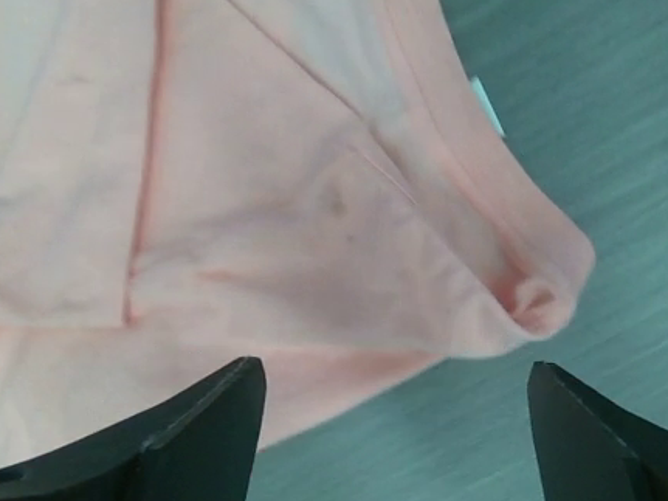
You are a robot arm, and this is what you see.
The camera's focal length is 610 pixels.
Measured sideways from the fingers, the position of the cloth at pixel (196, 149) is 8.7 centimetres left.
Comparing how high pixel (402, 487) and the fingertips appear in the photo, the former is lower.
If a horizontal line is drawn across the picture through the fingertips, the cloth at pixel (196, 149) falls above it.
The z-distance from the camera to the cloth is 26.1 centimetres.
